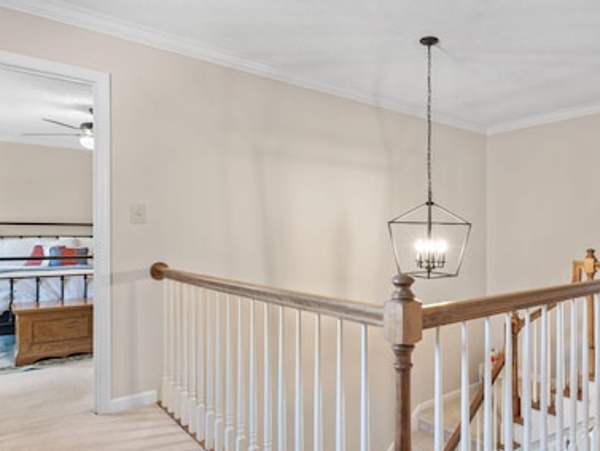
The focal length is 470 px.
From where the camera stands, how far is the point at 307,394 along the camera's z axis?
12.0ft

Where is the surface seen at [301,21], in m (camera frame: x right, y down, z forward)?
(0.03, -1.19, 2.83)

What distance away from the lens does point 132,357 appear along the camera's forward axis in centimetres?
300

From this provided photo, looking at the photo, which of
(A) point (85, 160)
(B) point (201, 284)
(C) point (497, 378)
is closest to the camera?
(B) point (201, 284)

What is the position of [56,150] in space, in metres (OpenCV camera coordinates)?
(-3.18, -0.98, 7.01)

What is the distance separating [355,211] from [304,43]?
1480 mm

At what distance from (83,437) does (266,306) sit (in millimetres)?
1174

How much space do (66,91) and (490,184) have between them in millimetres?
4274

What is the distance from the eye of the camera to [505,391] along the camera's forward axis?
144cm

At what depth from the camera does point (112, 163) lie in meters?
2.99

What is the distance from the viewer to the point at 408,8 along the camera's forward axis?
2.56 metres

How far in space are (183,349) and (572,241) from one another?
3658 millimetres

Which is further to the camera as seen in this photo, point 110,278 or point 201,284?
point 110,278

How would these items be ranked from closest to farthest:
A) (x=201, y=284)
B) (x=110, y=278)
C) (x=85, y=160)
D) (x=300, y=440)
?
(x=300, y=440)
(x=201, y=284)
(x=110, y=278)
(x=85, y=160)

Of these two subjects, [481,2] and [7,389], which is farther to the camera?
[7,389]

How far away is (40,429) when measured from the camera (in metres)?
2.77

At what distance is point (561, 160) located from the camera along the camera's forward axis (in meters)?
4.32

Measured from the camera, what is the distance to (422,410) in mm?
4174

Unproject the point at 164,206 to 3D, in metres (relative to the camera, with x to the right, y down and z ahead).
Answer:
(-0.82, -0.11, 3.16)

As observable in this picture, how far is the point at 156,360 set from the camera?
121 inches

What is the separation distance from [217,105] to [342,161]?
3.78 feet

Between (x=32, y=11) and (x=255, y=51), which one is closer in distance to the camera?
(x=32, y=11)

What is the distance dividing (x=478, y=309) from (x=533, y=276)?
3750 mm
